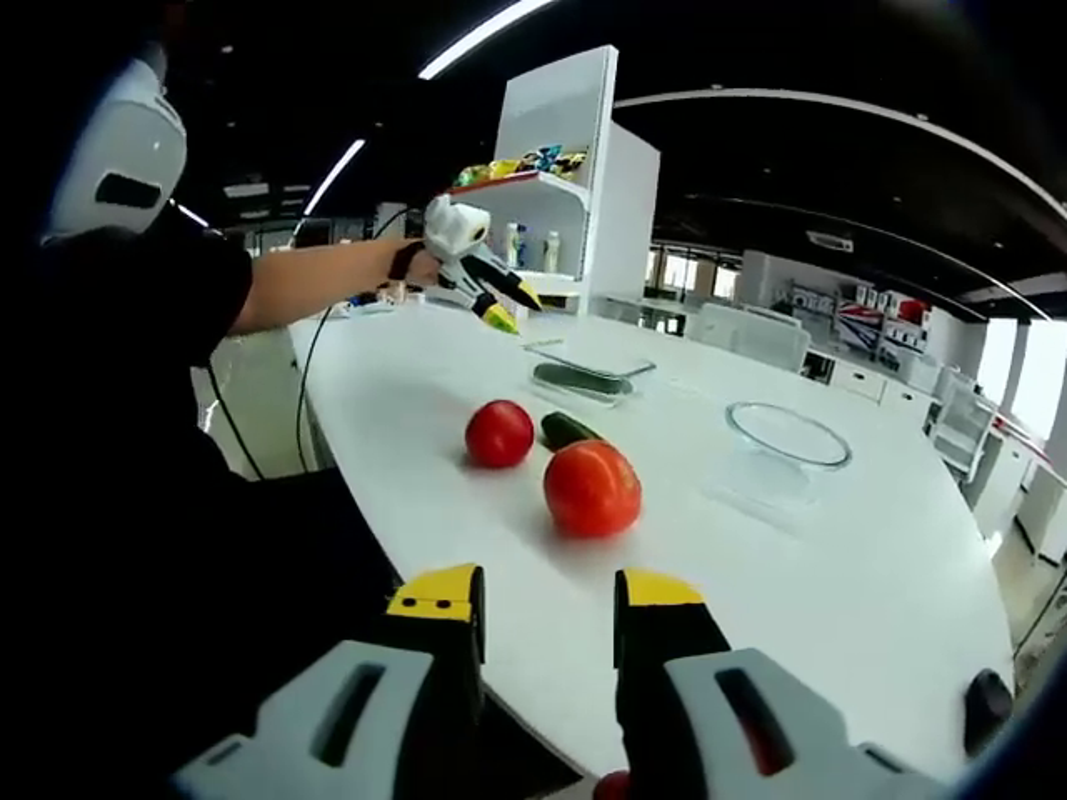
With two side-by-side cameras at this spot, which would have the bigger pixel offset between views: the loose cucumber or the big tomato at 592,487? The big tomato.
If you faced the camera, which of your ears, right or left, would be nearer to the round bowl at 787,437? Left.
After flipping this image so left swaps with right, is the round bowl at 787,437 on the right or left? Left.
